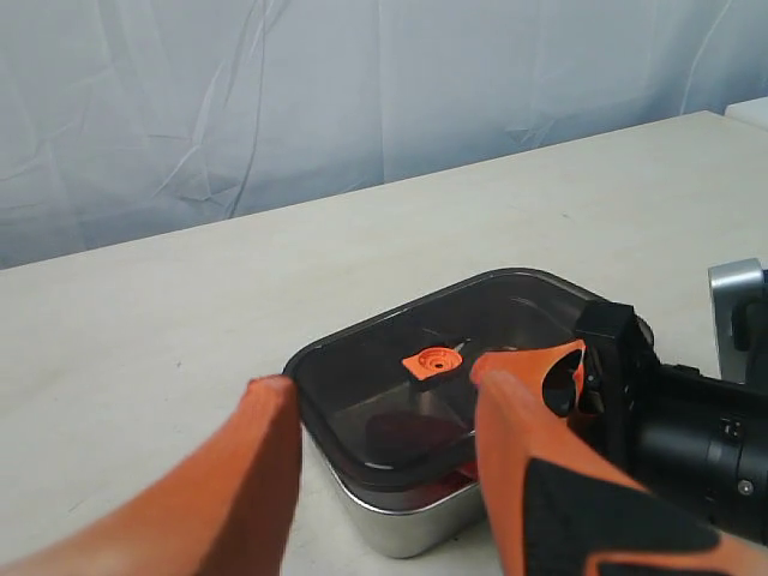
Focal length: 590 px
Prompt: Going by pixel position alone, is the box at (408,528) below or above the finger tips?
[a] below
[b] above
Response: a

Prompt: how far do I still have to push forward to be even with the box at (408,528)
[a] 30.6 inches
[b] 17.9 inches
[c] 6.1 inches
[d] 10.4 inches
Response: c

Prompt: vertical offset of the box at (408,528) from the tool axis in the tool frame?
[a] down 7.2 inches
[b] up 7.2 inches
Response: a

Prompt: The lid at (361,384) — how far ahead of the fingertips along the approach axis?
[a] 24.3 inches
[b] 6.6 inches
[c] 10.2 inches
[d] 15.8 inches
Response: c

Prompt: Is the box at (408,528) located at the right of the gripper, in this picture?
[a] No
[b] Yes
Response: b

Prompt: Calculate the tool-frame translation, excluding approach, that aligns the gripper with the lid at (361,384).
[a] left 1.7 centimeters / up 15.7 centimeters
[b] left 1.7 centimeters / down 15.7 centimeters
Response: b

